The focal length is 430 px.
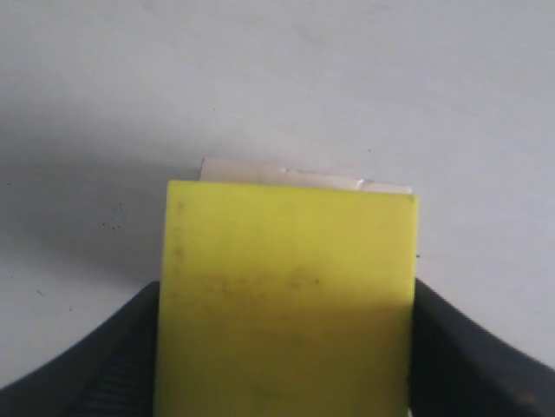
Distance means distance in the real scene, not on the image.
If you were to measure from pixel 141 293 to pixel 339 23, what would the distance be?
0.191 metres

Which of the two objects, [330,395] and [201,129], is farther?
[201,129]

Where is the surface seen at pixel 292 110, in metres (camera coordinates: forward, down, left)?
(0.242, -0.046, -0.009)

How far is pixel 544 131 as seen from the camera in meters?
0.238

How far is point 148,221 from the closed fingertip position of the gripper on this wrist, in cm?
14.6

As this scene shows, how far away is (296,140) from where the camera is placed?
0.793 ft

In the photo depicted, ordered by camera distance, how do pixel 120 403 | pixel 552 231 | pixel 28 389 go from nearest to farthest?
pixel 28 389, pixel 120 403, pixel 552 231

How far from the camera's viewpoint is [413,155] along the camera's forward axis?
9.44 inches

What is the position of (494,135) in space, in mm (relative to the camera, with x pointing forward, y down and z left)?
(239, -31, -121)

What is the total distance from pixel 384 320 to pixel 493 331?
0.087 feet

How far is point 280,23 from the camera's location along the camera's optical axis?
242 millimetres

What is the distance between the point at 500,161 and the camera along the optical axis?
0.238 metres

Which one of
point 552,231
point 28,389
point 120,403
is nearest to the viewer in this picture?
point 28,389

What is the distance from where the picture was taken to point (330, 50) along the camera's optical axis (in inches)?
9.51

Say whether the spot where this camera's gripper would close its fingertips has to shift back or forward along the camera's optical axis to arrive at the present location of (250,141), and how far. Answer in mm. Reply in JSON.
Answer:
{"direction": "forward", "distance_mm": 122}

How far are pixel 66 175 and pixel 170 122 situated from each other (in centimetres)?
6.7

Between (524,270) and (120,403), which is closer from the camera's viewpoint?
(120,403)

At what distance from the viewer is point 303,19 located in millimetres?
242

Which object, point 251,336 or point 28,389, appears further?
point 251,336

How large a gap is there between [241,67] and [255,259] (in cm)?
16.2

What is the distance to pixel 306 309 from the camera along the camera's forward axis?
0.349 ft

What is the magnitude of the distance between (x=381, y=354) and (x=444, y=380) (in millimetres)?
15

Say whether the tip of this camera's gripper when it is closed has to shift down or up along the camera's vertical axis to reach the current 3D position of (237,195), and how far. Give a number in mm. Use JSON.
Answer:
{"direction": "up", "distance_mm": 33}

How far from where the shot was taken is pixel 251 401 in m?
0.105

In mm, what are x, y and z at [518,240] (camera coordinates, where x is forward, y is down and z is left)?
(237, 27, -133)

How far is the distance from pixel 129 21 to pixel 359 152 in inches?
5.90

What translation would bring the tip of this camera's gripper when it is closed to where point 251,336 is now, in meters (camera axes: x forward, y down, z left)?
(-0.014, 0.002, 0.008)
